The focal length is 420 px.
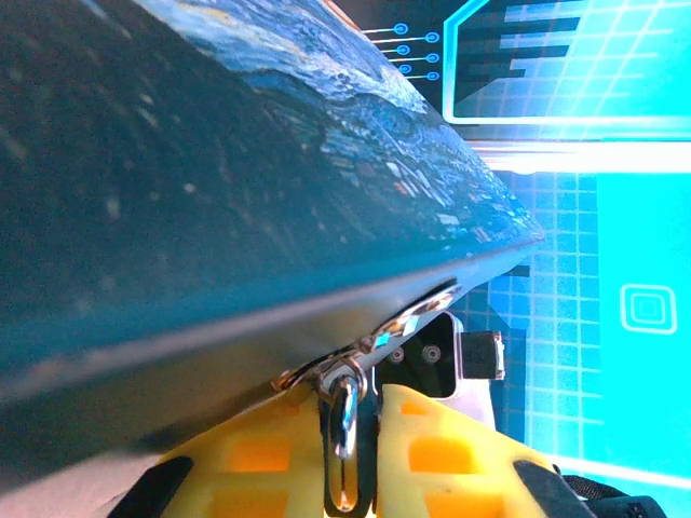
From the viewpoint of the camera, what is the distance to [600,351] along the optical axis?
65.0cm

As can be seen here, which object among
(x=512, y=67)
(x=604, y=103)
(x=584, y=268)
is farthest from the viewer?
(x=584, y=268)

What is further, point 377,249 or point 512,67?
point 512,67

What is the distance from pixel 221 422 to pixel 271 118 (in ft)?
0.171

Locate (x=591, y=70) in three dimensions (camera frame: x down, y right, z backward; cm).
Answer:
(-25.4, 33.3, -56.3)

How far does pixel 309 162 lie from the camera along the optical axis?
0.071 metres

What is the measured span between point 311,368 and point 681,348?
762 millimetres

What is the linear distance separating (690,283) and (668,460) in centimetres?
26.7

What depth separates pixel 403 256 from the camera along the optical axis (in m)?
0.073

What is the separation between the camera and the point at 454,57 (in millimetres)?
572

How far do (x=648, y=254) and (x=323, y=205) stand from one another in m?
0.783

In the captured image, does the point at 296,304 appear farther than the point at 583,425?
No

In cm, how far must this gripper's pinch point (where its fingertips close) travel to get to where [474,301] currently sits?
65.7

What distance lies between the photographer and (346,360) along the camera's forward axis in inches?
3.18

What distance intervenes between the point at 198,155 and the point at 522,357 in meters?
0.709

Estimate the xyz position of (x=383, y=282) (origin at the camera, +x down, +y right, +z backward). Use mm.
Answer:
(4, 6, -66)

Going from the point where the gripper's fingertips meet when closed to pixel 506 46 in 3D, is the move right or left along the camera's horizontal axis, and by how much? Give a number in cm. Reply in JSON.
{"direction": "right", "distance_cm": 20.9}

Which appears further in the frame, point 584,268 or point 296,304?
point 584,268

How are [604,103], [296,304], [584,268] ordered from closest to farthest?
[296,304] < [604,103] < [584,268]

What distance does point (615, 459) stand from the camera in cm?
60.7

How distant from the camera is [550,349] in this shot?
0.666 metres

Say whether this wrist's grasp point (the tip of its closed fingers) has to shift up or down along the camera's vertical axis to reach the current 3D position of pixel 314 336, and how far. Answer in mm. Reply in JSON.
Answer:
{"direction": "up", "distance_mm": 23}

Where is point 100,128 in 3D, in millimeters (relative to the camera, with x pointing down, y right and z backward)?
(-14, -27, -47)

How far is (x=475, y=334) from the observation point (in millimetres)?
208

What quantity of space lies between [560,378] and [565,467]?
0.423 ft

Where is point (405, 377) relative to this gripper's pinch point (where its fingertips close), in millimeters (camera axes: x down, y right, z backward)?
(24, 28, -114)

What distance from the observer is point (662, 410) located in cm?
61.1
